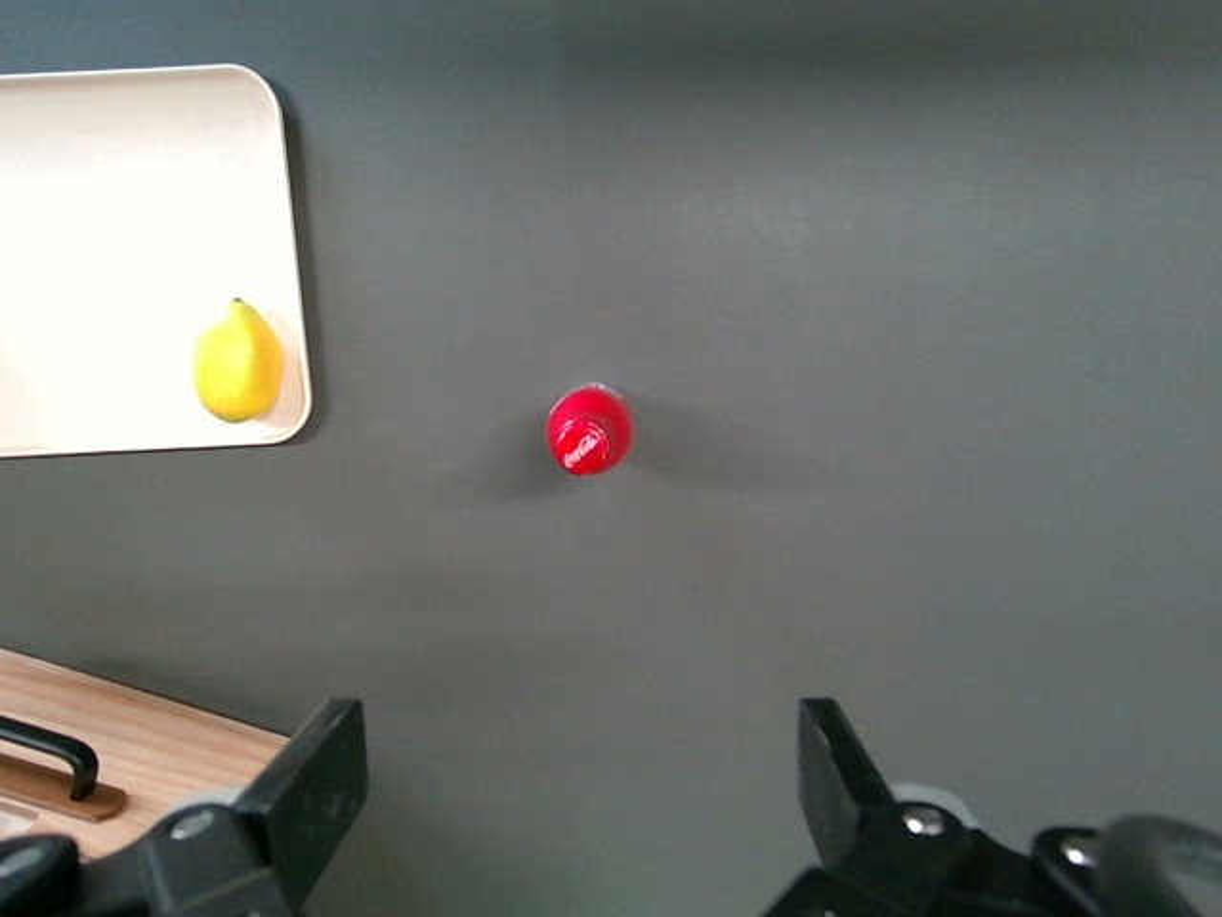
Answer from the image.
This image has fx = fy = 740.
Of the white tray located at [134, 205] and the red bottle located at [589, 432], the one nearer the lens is the red bottle.
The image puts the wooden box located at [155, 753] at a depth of 49.5 cm.
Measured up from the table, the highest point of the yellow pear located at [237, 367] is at 3.9 cm.
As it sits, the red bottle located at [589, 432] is 15.7 cm tall.
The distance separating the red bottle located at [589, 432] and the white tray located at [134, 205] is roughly 39.3 cm.
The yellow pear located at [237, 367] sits 50.2 cm from the camera.
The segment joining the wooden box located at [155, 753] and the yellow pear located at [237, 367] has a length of 26.9 cm.
